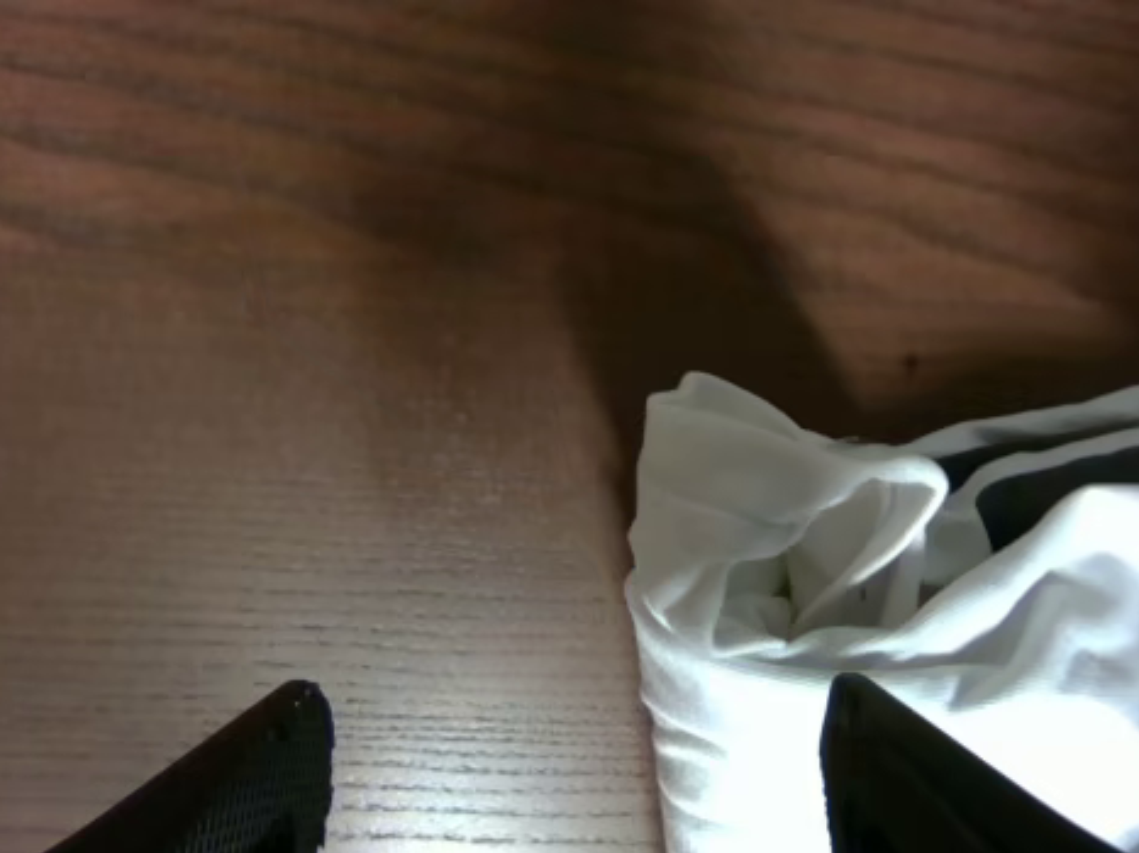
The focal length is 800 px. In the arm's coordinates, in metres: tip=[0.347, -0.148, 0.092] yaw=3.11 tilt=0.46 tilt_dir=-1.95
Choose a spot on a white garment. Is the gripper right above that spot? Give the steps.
White garment: at (1108, 649)
Going straight down, the gripper lands at: (486, 567)
Error right in the image ≈ 0.112 m
Error up in the image ≈ -0.005 m
Image right, in the arm's axes = (cos(yaw), sin(yaw)) = (cos(3.11), sin(3.11)) = (-1.000, 0.032)
Image up, in the arm's axes = (-sin(yaw), cos(yaw)) = (-0.032, -1.000)
Move = error right × image right + error up × image up = 0.112 × (-1.000, 0.032) + (-0.005) × (-0.032, -1.000) = (-0.112, 0.009) m
Target = tip + move = (0.347, -0.148) + (-0.112, 0.009) = (0.235, -0.139) m
Distance to move = √((-0.112)² + 0.009²) = 0.112 m
Lined up (within 0.02 m)? 0.112 ≥ 0.02, so no
